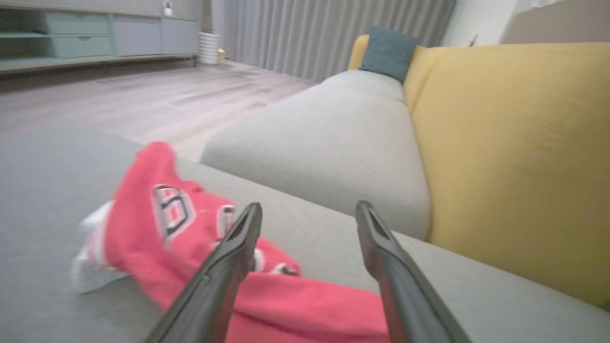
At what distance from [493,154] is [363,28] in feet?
10.910

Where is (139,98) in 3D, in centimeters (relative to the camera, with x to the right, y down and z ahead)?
(-117.7, -65.9, 163.5)

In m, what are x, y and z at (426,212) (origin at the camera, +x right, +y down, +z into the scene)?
(0.259, 0.046, 0.502)

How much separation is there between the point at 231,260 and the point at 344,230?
0.810ft

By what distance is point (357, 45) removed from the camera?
2397 millimetres

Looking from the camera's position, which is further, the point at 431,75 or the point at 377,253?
the point at 431,75

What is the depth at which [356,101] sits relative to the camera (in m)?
0.995

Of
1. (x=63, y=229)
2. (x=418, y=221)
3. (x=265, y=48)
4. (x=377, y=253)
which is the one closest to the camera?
(x=377, y=253)

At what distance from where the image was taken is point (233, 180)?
371 mm

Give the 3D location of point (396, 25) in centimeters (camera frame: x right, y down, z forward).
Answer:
(114.0, -206.8, 287.2)

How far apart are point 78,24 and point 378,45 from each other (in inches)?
95.88

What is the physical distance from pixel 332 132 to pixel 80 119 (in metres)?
1.453

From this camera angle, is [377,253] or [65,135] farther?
[65,135]

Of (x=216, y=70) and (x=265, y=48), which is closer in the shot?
(x=216, y=70)

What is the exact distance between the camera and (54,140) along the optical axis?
385 mm

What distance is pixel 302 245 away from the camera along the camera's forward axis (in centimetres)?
27.1

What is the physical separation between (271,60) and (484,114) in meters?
3.614

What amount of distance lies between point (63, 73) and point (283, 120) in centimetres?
240.2

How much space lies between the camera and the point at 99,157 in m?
0.357

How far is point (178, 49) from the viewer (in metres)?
2.479

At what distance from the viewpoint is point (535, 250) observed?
1.236ft

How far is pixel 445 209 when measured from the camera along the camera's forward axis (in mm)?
499

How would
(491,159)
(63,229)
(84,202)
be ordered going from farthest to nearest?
1. (491,159)
2. (84,202)
3. (63,229)
